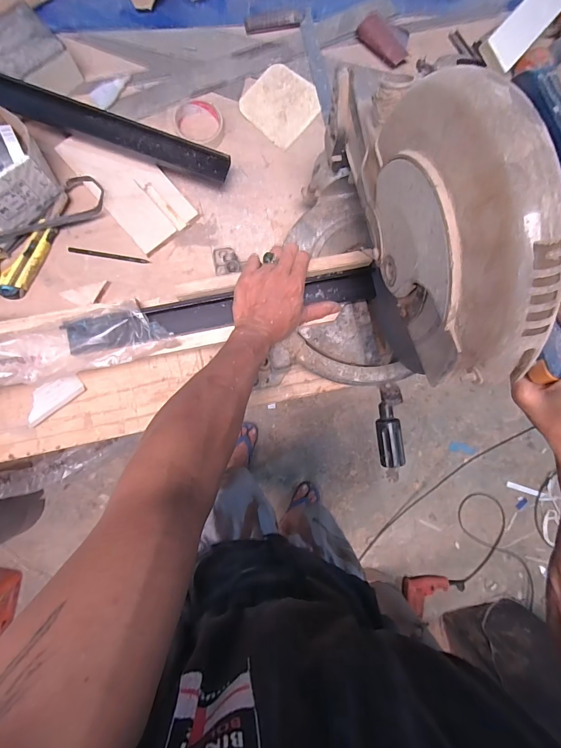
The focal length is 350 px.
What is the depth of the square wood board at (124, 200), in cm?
61.3
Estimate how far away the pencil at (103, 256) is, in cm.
61.1
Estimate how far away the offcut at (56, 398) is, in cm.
58.4
